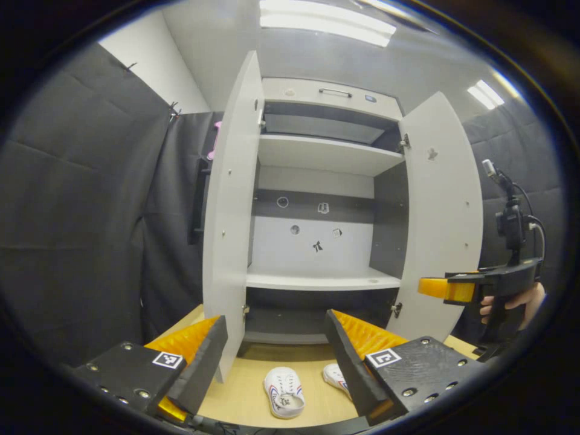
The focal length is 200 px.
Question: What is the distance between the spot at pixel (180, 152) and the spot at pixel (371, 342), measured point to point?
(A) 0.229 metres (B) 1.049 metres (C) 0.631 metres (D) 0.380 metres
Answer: B

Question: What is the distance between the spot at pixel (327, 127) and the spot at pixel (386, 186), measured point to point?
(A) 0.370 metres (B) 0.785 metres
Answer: A

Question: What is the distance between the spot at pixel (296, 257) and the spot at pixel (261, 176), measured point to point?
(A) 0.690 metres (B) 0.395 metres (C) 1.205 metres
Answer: B

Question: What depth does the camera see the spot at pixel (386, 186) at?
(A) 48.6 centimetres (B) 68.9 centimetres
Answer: B

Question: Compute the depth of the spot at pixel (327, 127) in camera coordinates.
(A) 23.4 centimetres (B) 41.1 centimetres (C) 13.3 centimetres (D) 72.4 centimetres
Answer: D

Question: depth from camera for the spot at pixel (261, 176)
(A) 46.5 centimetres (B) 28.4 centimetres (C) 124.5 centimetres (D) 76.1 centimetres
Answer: D

